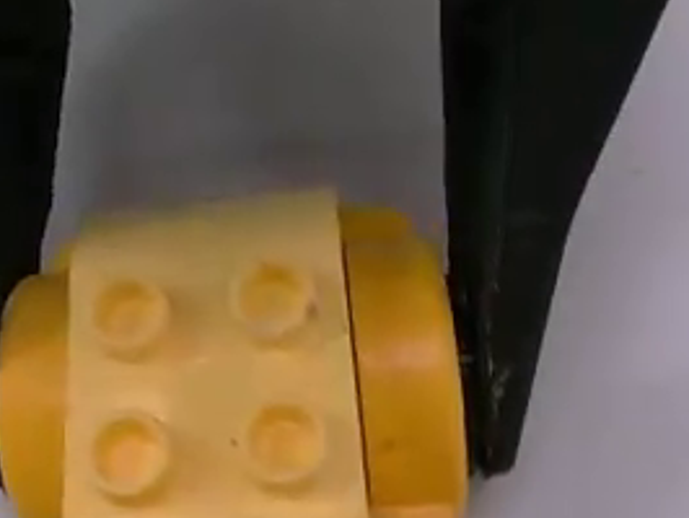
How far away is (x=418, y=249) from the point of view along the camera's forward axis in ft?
0.414

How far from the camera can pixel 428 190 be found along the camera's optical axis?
0.168 m

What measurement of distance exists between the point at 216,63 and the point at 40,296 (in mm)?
72

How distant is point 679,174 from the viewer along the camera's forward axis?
169 millimetres

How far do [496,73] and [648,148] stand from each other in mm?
68

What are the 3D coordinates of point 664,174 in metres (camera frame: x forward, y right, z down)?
(0.169, 0.050, -0.013)

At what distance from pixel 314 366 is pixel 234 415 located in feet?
0.033

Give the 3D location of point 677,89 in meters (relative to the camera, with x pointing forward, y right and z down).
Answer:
(0.177, 0.054, -0.028)

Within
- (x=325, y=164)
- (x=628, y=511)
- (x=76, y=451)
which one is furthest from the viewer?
(x=325, y=164)

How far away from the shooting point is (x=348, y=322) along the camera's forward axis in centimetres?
11.3

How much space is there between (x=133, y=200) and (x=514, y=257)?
0.072 meters

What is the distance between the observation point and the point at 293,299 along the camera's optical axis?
11.3 cm

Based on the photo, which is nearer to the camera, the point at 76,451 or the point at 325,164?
the point at 76,451

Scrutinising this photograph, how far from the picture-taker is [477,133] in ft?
0.393

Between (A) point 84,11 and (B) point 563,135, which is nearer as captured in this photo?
(B) point 563,135

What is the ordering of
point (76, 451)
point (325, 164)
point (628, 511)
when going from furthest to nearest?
point (325, 164) → point (628, 511) → point (76, 451)

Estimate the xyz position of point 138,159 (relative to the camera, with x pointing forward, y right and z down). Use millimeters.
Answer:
(170, -35, -17)

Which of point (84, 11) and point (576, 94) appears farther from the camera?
point (84, 11)

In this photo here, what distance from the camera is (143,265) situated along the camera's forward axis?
0.375ft

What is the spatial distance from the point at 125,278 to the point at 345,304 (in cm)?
2.5

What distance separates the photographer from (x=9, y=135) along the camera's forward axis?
124 mm

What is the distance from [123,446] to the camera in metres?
0.104
